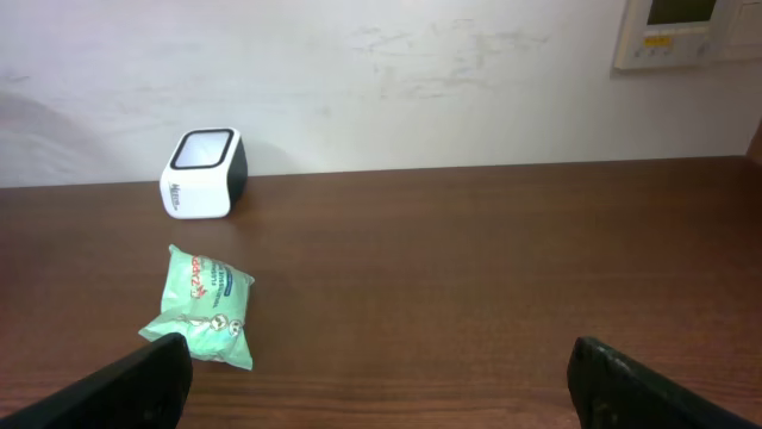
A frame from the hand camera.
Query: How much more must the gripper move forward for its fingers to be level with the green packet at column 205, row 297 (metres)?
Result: The approach depth from the fingertips to the green packet at column 205, row 297 is about 0.175 metres.
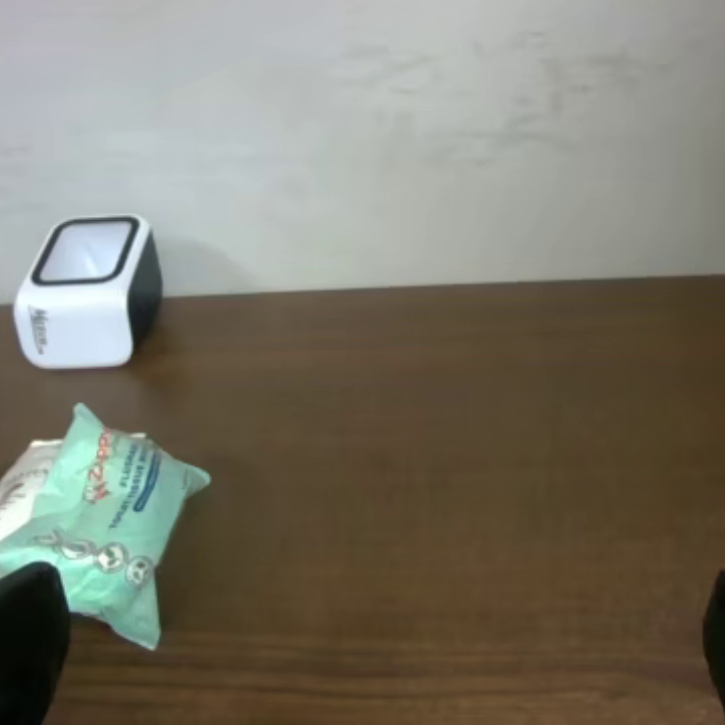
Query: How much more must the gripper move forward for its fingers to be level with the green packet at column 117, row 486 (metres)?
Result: The approach depth from the fingertips to the green packet at column 117, row 486 is about 0.190 metres.
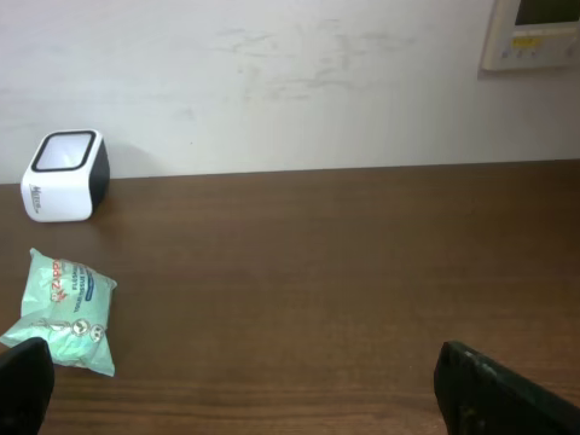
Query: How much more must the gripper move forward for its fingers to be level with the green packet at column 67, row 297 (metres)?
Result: The approach depth from the fingertips to the green packet at column 67, row 297 is about 0.181 metres.
